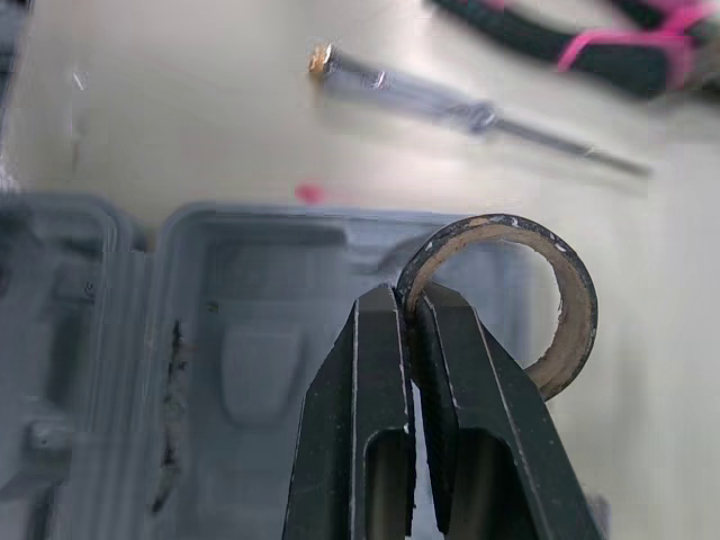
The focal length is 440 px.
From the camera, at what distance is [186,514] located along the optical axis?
0.465 feet

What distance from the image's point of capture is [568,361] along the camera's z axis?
84 millimetres

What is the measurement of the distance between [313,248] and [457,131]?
7.4cm

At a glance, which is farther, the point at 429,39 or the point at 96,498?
the point at 429,39

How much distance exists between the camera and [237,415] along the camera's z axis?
0.488 ft

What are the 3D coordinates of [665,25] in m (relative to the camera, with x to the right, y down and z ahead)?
(0.113, -0.090, 0.161)

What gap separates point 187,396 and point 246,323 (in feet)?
0.101

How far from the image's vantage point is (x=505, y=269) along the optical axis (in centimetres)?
15.2

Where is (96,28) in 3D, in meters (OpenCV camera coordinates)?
(-0.110, -0.101, 0.182)

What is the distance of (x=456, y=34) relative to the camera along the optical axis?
17.9cm

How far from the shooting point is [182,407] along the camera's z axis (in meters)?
0.145

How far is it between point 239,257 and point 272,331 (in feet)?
0.095

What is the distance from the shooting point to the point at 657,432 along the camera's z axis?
15.4 cm

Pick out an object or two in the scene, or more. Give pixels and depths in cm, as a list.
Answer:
- dark tape roll [579, 303]: 8.5 cm
- case [246, 294]: 15.5 cm

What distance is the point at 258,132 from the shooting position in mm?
176

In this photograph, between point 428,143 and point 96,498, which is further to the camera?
point 428,143
